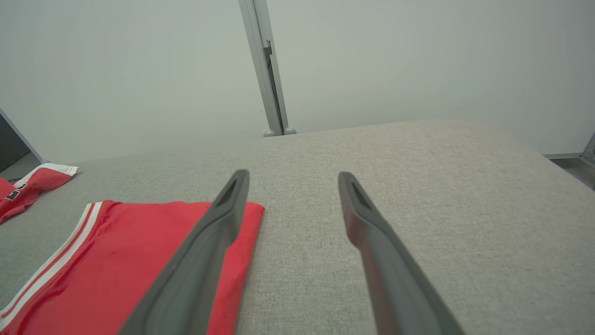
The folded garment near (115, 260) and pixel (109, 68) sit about 27.5 in from each other.
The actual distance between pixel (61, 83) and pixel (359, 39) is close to 36.6 in.
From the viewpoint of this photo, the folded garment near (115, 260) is 8.5 in away.
